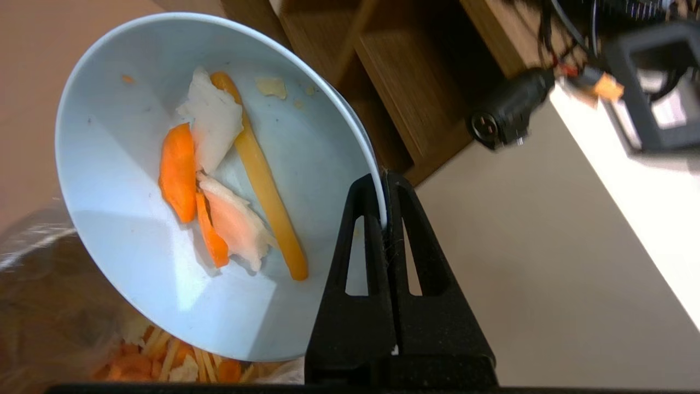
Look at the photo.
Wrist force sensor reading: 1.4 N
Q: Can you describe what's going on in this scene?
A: A black gripper is holding a pale blue bowl by its rim, with a few orange, white and yellowish food-like pieces still inside. Below it is a clear plastic bag or liner containing more pieces in similar colours. Wooden shelving or compartments and some dark cables and equipment are visible in the background.
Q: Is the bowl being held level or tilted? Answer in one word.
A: Tilted
Q: How much is the distance from the dish at (120, 218) to the point at (305, 38)? [centimetres] Roughly is fine.
A: 55
Q: How far away from the viewer does the dish at (120, 218) sit? [centimetres] Roughly is fine.
A: 14
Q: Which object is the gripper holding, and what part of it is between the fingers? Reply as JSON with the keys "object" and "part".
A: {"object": "pale blue bowl", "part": "rim"}
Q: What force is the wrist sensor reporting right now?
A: The wrist force sensor is reporting 1.4 N.
Q: between the point at (429, 86) and the point at (250, 70) which is further from camera
A: point at (429, 86)
